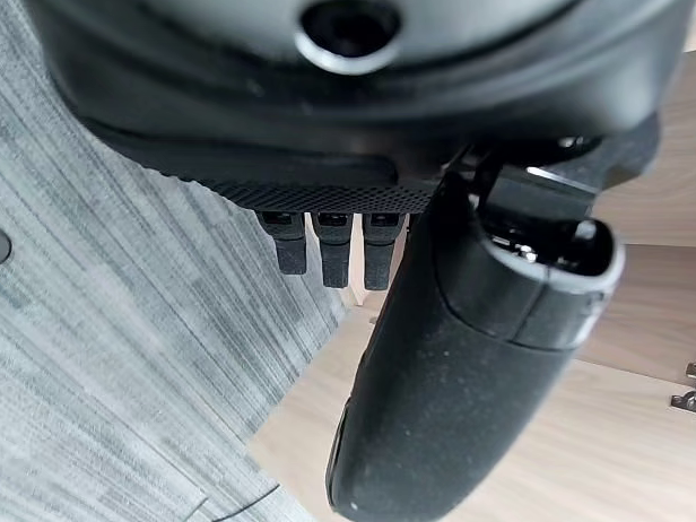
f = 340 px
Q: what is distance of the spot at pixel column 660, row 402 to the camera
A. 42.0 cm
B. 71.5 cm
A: A.
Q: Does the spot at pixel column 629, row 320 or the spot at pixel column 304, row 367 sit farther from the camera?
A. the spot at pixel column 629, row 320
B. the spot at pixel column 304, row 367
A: B.
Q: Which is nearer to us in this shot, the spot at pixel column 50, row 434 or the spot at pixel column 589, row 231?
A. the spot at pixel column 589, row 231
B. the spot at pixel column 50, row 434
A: A.
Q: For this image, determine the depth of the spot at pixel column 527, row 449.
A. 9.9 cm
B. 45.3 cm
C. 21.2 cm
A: B.
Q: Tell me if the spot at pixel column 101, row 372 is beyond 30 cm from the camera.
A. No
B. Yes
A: B.
